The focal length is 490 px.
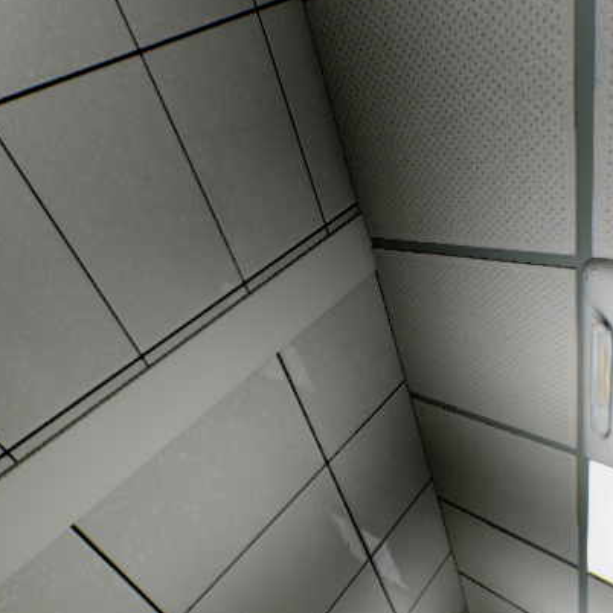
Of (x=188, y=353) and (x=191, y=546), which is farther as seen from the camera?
(x=191, y=546)

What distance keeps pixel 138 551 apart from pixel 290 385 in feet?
2.98

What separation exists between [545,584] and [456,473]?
97 cm

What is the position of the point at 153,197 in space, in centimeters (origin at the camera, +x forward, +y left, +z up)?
(166, 50, 35)

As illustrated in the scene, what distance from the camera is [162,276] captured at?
67.7 inches

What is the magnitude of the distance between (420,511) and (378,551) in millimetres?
445

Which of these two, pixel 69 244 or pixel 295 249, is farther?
pixel 295 249

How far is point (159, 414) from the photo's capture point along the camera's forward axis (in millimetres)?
1758

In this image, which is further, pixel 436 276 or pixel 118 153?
pixel 436 276

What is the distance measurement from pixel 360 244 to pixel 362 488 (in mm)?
1402

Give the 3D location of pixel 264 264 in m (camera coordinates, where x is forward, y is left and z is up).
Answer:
(2.01, 0.17, 0.16)

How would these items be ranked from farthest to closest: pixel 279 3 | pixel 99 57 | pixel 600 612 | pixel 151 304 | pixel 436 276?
pixel 600 612, pixel 436 276, pixel 279 3, pixel 151 304, pixel 99 57

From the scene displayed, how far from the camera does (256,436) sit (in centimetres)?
213

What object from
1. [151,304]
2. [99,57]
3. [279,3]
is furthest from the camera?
[279,3]

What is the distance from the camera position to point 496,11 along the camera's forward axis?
1.47 metres

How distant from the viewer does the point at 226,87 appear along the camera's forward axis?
5.85 feet

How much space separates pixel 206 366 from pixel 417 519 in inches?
85.5

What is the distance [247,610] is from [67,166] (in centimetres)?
208

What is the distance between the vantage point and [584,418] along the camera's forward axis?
197cm

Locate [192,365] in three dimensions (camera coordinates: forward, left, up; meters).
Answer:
(1.82, 0.42, -0.23)

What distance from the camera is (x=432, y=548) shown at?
11.3 ft

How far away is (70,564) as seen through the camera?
1.64 metres

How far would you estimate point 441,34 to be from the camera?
1617mm
